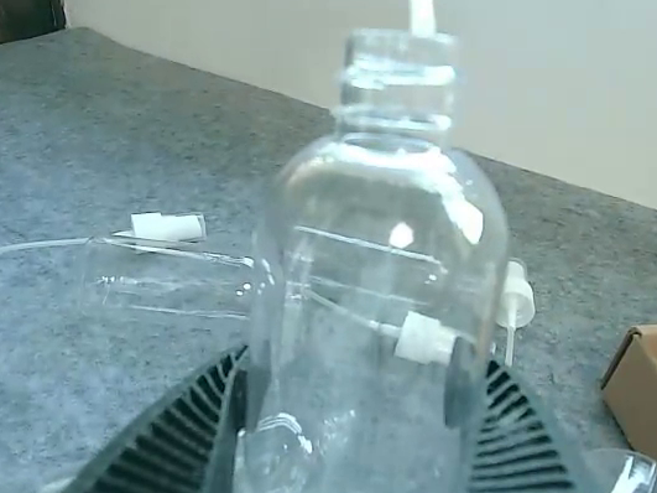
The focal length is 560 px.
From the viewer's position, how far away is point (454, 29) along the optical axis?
436 mm

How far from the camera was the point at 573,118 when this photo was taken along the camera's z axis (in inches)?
16.51

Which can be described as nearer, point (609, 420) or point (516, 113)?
point (609, 420)

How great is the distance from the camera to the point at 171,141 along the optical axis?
0.457 m

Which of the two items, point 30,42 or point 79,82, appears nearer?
point 79,82

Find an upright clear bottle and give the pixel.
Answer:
[371, 271]

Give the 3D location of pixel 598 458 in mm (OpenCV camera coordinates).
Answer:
(95, 75, 199)

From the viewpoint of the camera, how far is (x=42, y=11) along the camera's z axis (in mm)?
685

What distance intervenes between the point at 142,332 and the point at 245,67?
0.373 m

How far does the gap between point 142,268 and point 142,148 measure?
0.525 feet

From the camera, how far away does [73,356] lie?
0.263 meters

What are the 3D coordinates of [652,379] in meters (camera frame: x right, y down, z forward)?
(0.129, 0.053, 0.225)

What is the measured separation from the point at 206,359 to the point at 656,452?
0.639 feet

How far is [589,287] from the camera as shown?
0.332 m

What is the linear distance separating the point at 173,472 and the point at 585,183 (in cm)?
41.4

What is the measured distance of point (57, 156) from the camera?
425 mm

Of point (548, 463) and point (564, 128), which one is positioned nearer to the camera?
point (548, 463)

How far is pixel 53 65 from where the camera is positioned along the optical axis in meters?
0.588
